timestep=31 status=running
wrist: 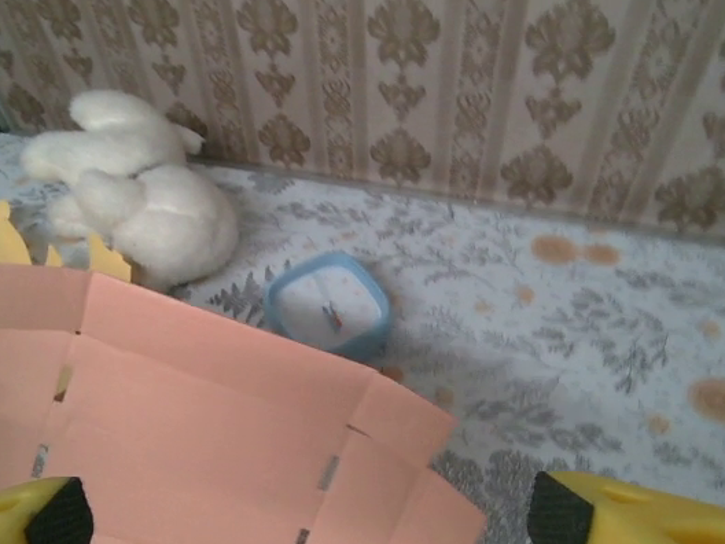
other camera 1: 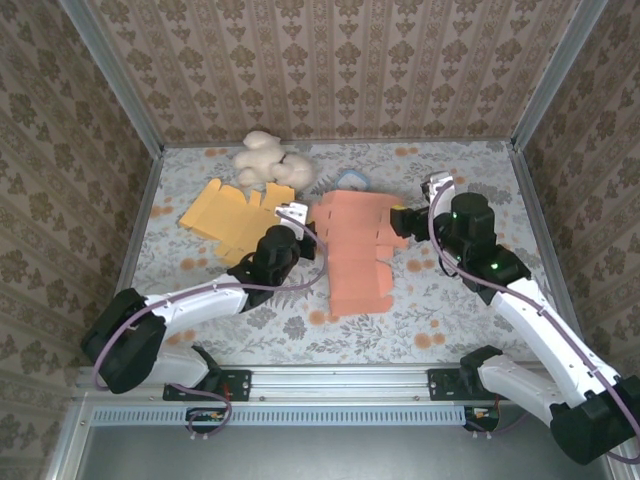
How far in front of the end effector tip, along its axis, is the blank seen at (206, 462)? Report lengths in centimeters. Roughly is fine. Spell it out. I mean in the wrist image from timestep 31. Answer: fourteen centimetres
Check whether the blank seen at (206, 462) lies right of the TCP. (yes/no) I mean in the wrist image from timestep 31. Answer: no
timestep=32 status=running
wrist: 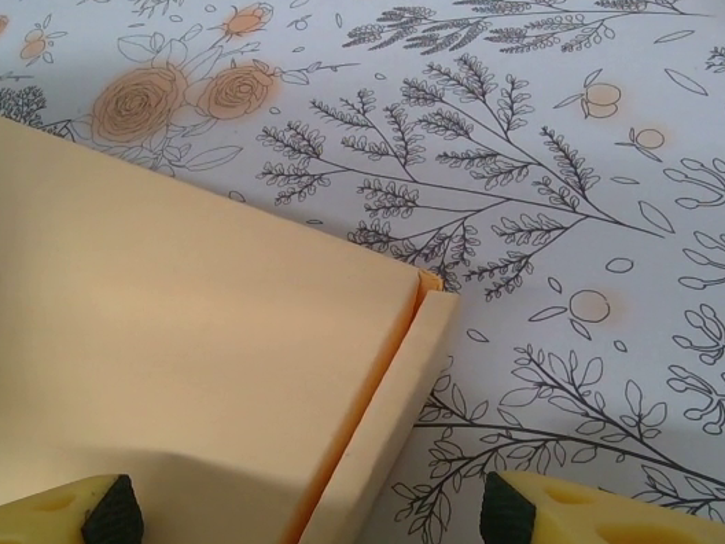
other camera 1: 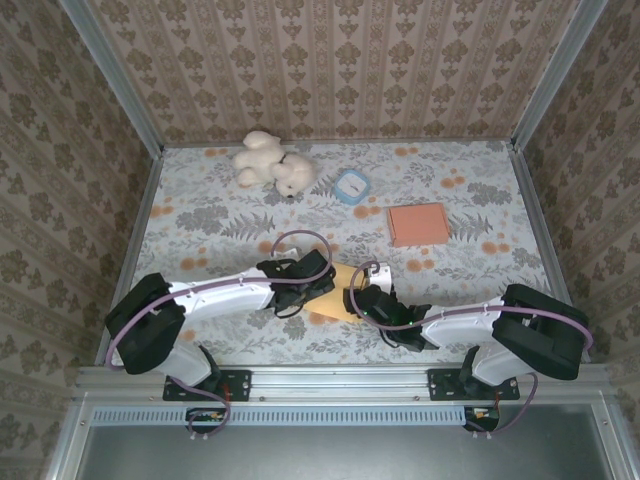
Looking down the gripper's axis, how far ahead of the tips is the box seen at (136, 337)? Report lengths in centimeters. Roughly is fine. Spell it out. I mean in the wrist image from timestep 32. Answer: three centimetres
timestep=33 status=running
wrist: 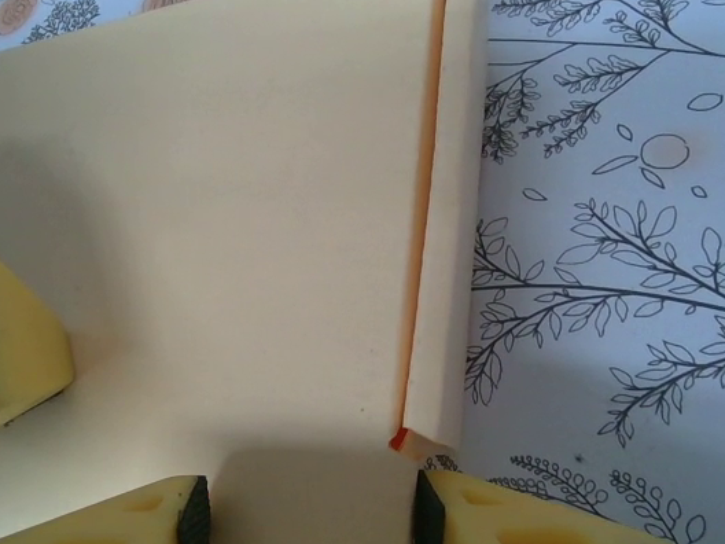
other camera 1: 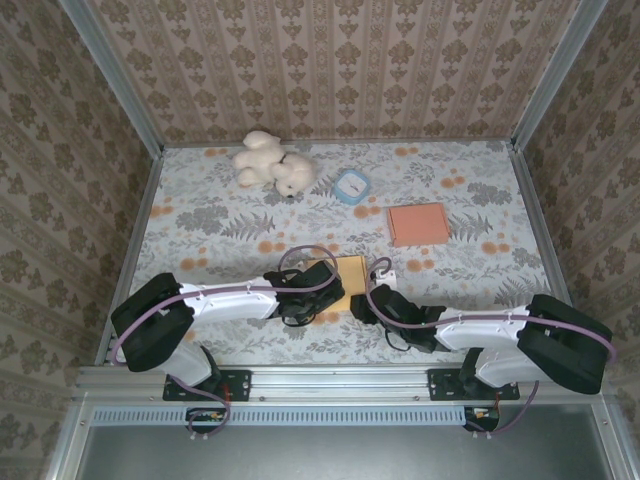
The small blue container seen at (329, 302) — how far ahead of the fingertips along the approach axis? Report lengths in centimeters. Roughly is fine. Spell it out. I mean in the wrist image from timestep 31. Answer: thirty-three centimetres
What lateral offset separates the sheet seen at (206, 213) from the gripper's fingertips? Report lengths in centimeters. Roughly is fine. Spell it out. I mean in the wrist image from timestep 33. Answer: two centimetres left
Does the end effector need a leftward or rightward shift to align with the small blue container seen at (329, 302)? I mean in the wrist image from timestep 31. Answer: right
